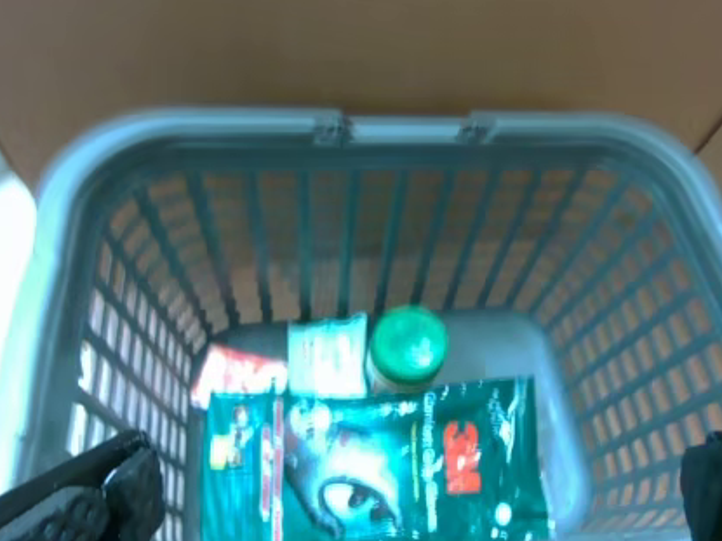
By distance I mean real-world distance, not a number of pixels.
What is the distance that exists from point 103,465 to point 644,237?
418mm

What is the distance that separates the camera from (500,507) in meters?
0.47

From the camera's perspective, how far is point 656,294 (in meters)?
0.41

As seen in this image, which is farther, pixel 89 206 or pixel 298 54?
pixel 298 54

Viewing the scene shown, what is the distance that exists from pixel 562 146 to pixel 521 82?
103 millimetres

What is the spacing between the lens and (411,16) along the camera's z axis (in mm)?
403

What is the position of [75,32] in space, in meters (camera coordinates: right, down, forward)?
(-0.178, -0.151, 0.375)

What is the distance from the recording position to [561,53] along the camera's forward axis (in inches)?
17.66

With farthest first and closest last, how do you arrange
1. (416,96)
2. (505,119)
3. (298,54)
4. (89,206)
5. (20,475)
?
(416,96) → (298,54) → (505,119) → (89,206) → (20,475)

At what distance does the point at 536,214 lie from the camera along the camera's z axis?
46.3cm

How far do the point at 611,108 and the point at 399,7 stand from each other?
245mm

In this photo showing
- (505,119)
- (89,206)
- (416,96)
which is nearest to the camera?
(89,206)

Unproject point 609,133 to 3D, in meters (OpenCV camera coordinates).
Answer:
(0.178, -0.099, 0.384)

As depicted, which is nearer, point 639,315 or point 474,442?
point 639,315

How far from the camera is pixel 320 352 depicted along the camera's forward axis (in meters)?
0.53

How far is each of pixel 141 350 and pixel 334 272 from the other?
16.7 centimetres

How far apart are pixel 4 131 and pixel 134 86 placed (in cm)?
9.7

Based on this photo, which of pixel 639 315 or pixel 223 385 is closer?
pixel 639 315

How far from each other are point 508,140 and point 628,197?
0.11 metres

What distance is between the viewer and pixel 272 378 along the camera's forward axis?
20.37 inches

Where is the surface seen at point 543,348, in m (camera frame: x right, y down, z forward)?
(0.190, 0.082, 0.570)

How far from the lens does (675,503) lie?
38.0 cm

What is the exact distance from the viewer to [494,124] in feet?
1.25
